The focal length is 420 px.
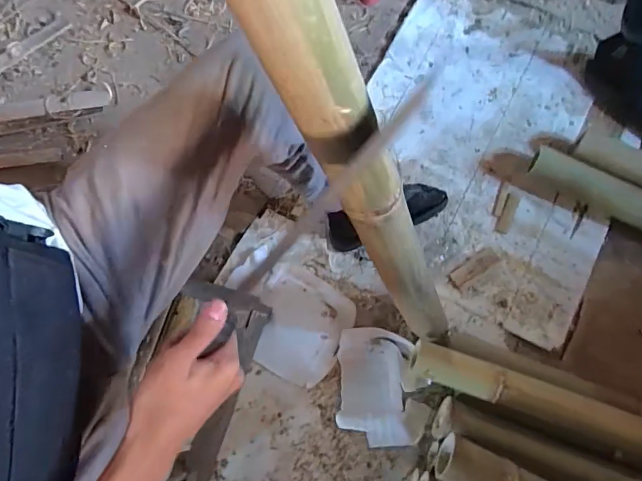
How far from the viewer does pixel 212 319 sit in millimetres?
335

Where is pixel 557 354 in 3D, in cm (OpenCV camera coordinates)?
(45.5, 22.0, 80.3)

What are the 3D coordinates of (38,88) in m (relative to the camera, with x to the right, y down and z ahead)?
(-0.692, -0.373, 1.056)

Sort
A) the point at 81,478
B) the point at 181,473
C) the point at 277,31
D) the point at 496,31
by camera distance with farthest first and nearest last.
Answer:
the point at 496,31, the point at 181,473, the point at 81,478, the point at 277,31

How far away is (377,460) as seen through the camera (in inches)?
30.31

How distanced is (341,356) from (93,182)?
1.777 feet

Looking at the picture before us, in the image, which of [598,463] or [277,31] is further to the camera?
[598,463]

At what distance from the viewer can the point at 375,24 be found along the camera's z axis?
41.78 inches

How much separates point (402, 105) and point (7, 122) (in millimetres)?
917

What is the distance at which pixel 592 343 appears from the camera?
0.819 metres

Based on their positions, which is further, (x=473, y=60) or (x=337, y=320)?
(x=473, y=60)

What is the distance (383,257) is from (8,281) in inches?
15.24

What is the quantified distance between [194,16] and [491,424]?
3.727ft

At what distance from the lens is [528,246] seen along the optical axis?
0.871m

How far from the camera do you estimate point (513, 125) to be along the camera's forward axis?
3.135ft

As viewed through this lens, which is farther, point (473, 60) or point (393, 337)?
point (473, 60)

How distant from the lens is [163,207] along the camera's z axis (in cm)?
47.1

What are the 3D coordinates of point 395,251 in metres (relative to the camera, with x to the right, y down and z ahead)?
(0.093, 0.014, 0.525)

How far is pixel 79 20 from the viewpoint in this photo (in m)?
1.098

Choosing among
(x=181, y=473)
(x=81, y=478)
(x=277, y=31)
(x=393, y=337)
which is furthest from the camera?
(x=393, y=337)

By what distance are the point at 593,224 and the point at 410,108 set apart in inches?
18.29

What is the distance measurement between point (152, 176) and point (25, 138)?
74.8cm

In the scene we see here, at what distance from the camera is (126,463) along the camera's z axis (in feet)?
1.015
